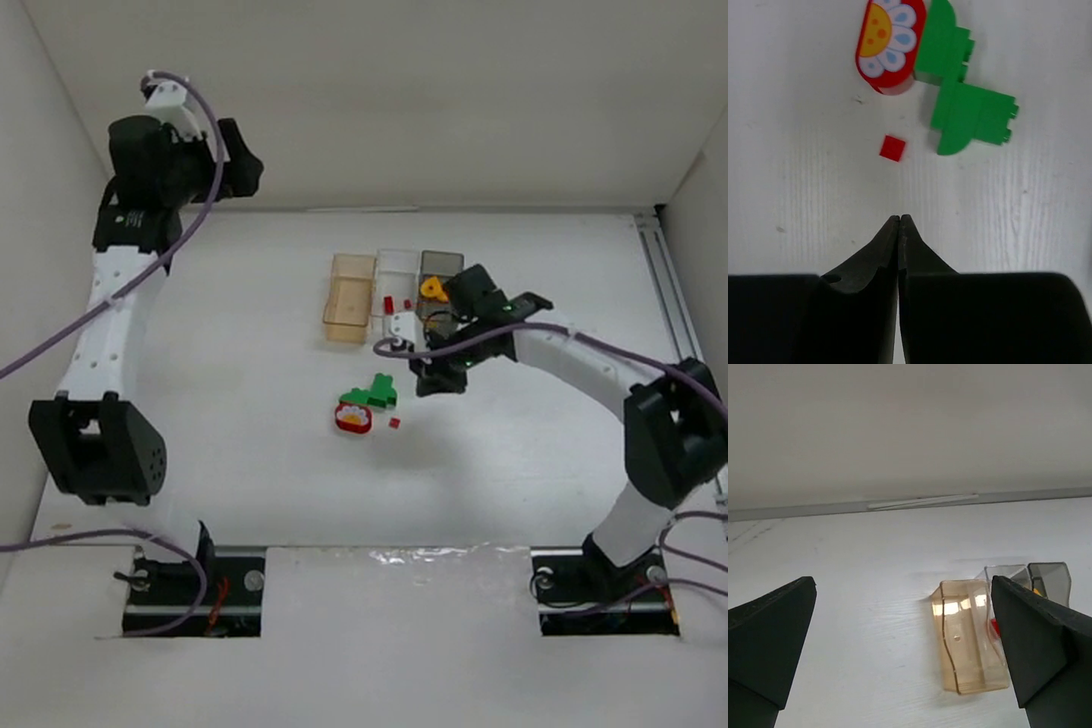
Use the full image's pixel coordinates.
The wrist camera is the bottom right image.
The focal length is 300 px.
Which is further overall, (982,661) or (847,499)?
(847,499)

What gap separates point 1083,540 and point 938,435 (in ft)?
1.401

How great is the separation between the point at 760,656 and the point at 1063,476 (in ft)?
2.294

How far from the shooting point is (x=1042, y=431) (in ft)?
1.558

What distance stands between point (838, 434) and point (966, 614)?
347 millimetres

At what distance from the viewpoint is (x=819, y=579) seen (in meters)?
0.475

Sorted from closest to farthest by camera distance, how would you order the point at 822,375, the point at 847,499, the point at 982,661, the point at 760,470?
the point at 822,375, the point at 760,470, the point at 982,661, the point at 847,499

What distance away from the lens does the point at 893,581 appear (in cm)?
50.2

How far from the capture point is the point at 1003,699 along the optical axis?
46.2 cm

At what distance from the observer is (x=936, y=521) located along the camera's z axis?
575 millimetres

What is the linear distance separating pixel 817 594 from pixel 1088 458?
57.6 centimetres

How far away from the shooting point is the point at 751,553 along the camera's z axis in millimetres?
468

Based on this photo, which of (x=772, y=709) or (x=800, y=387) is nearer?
(x=772, y=709)

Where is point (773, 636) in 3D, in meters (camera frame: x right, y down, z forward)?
(-0.050, 0.033, 0.107)

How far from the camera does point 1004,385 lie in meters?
0.368

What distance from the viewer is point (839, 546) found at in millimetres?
507

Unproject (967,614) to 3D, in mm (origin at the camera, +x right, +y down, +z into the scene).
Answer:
(99, 117, 508)
